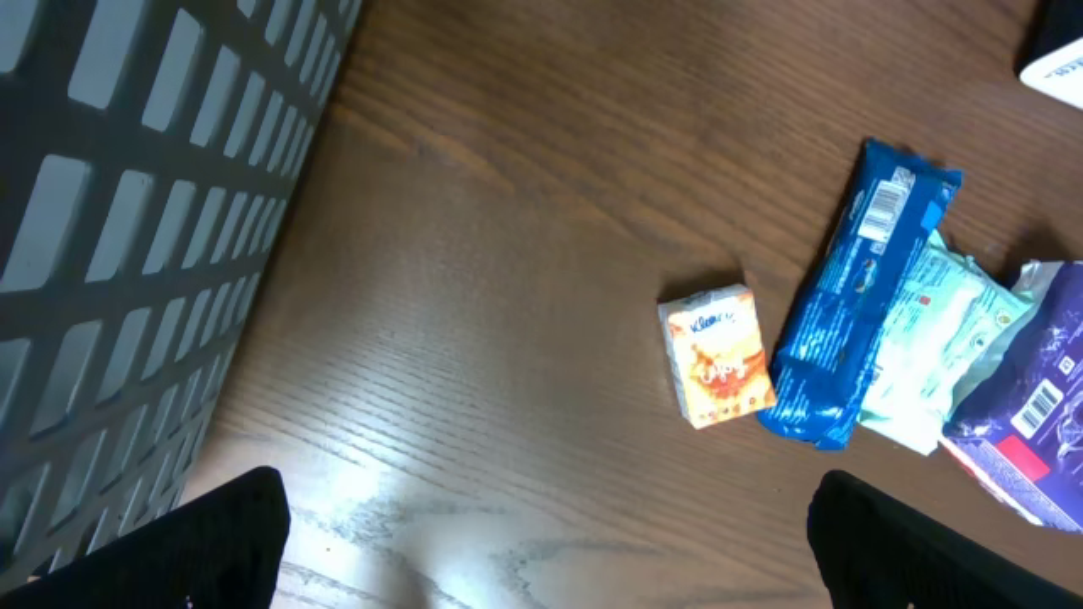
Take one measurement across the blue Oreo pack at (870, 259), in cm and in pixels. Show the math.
Physical size: about 18.4 cm
Endpoints: (793, 436), (916, 156)
Size in the image = sqrt((916 - 793)^2 + (436 - 156)^2) = 306 px
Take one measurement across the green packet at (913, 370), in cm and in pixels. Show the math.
Physical size: about 11.4 cm
Endpoints: (874, 428), (980, 271)
Size in the image = sqrt((980 - 874)^2 + (428 - 271)^2) = 189 px
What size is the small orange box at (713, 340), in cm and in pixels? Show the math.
Physical size: about 7.3 cm
Endpoints: (703, 294), (731, 416)
Size in the image = sqrt((731 - 703)^2 + (416 - 294)^2) = 125 px
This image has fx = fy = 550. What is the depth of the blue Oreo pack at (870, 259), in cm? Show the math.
Distance from the camera = focal length * physical size / size in the image = 550 * 18.4 / 306 = 33.1 cm
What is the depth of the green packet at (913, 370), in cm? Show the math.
Distance from the camera = focal length * physical size / size in the image = 550 * 11.4 / 189 = 33.2 cm
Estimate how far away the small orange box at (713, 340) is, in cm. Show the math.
Distance from the camera = focal length * physical size / size in the image = 550 * 7.3 / 125 = 32.1 cm
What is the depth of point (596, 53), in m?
0.316
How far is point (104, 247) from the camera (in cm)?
13.2
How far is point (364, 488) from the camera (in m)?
0.325
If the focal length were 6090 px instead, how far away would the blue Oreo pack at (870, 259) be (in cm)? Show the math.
Distance from the camera = focal length * physical size / size in the image = 6090 * 18.4 / 306 = 366.2 cm
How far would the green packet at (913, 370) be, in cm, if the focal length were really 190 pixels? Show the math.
Distance from the camera = focal length * physical size / size in the image = 190 * 11.4 / 189 = 11.5 cm
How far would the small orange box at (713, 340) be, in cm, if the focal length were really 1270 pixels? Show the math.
Distance from the camera = focal length * physical size / size in the image = 1270 * 7.3 / 125 = 74.2 cm
